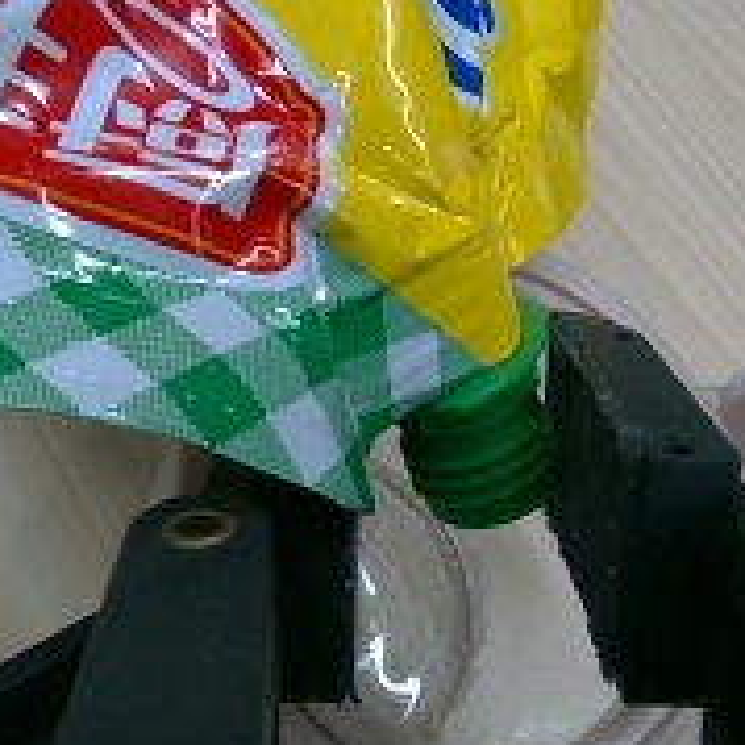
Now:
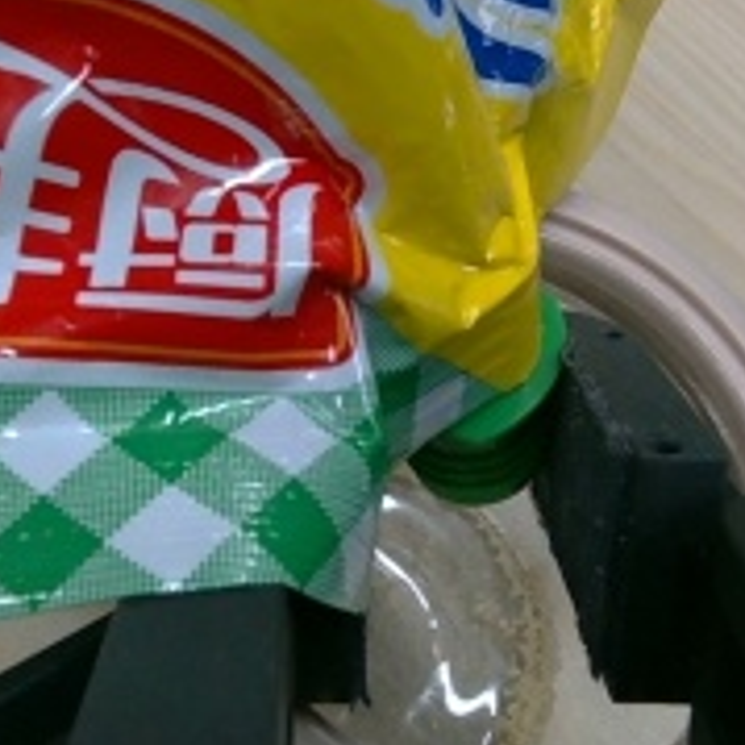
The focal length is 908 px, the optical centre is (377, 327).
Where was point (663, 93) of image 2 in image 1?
[617, 133]
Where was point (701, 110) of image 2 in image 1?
[648, 152]
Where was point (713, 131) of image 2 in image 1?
[657, 173]
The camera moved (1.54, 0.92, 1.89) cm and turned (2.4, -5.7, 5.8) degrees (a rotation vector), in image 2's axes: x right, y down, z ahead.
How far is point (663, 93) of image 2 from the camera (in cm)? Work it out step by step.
Match in image 1: (617, 133)
Lens distortion: small
Corrected for the turn = (617, 133) rotated by (-2.4, 5.7, -5.8) degrees = (694, 139)
Parallax in y = 139 - 93 = 46 px
Pixels from centre = 139 - 327 = -188 px
Depth = (focal length × move down - pixels from centre × move ahead) / parallax = (908 × 0.92 - (-188) × 1.89) / 46 = (835.36 - (-355.32)) / 46 = 1190.68 / 46 = 25.9 cm
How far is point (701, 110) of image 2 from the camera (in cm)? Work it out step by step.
Match in image 1: (648, 152)
Lens distortion: small
Corrected for the turn = (648, 152) rotated by (-2.4, 5.7, -5.8) degrees = (729, 154)
Parallax in y = 154 - 110 = 44 px
Pixels from centre = 154 - 327 = -173 px
Depth = (focal length × move down - pixels from centre × move ahead) / parallax = (908 × 0.92 - (-173) × 1.89) / 44 = (835.36 - (-326.97)) / 44 = 1162.33 / 44 = 26.4 cm
